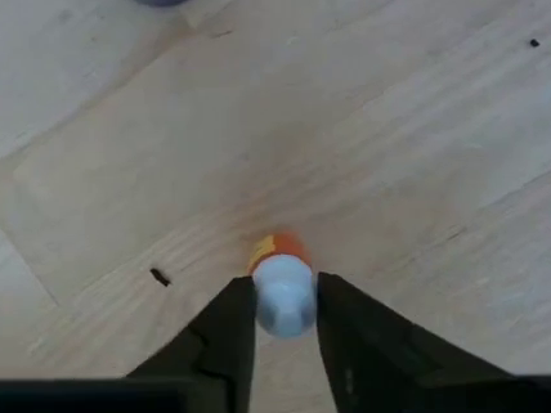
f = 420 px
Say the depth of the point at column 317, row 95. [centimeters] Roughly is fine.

around 13 centimeters

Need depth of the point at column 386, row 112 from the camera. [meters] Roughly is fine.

around 0.13 meters

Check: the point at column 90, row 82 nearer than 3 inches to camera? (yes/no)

no

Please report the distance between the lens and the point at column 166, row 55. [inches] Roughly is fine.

around 5 inches

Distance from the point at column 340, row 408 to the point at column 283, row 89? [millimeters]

around 87 millimeters

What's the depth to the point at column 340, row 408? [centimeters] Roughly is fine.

around 9 centimeters

